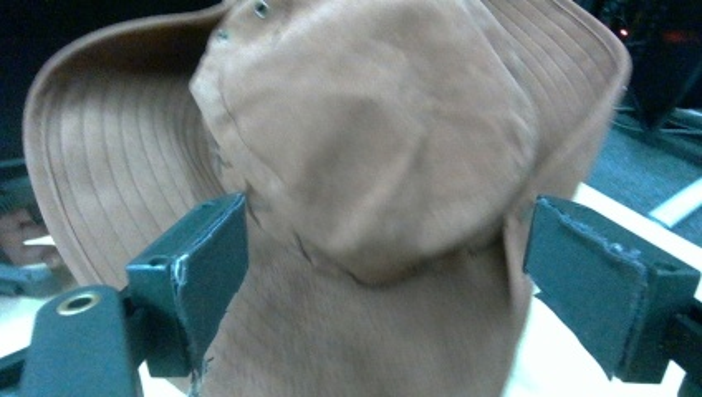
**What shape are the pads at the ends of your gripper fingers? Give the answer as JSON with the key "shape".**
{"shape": "blocky, roughly rectangular"}

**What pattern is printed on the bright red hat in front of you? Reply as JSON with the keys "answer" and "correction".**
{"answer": null, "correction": "The hat is plain brown or tan, not bright red, and no printed pattern is visible on it."}

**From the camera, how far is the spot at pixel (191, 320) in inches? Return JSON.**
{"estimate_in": 2.7}

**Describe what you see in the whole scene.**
A brown fabric hat with a wide, stitched brim fills most of the view, resting on a white surface between your two dark gripper fingers. The background is dim, with a bluish-grey floor and some dark items at the upper right. The picture is slightly blurry.

